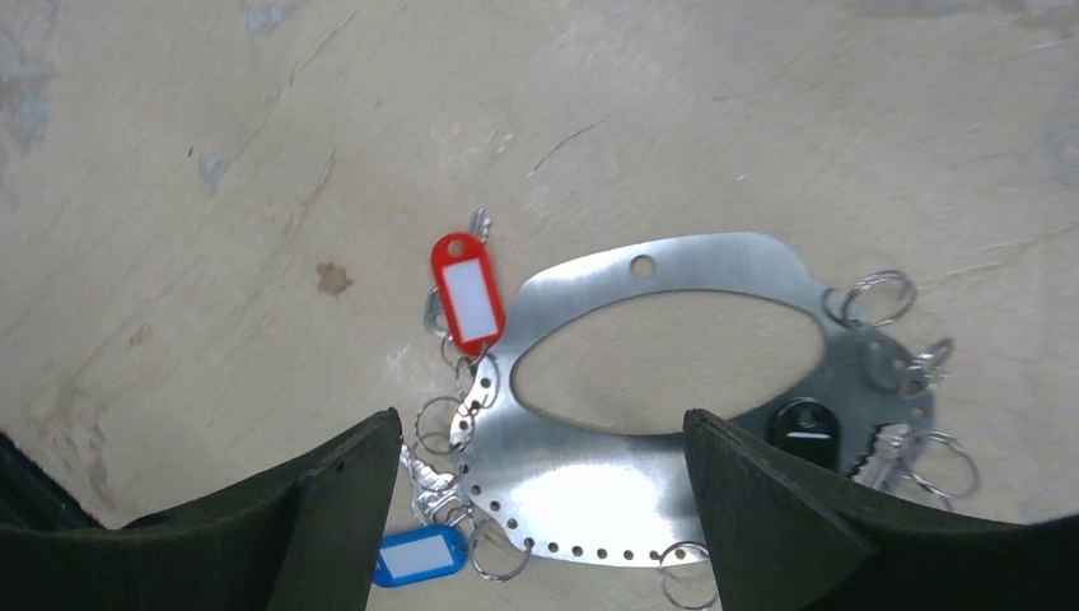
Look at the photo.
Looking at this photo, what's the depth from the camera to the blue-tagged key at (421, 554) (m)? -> 0.225 m.
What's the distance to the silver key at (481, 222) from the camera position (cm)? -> 21.7 cm.
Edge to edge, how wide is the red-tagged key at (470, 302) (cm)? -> 2.1 cm.
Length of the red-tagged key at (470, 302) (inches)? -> 1.8 in.
